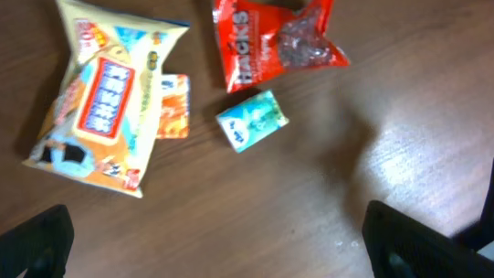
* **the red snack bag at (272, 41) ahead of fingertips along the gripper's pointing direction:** 278 mm
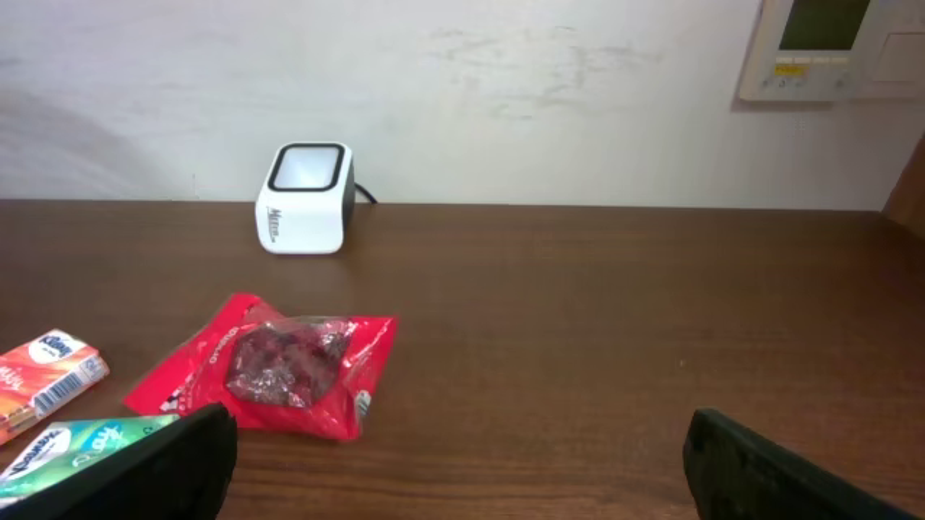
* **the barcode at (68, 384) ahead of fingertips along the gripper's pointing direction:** 176 mm
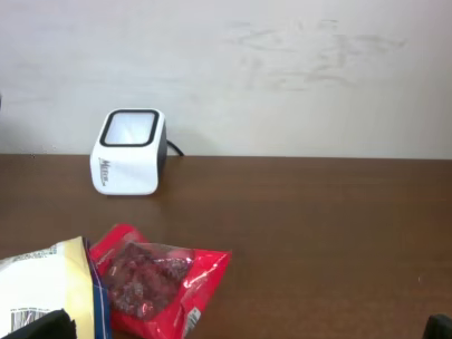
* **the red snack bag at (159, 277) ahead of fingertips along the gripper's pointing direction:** 174 mm
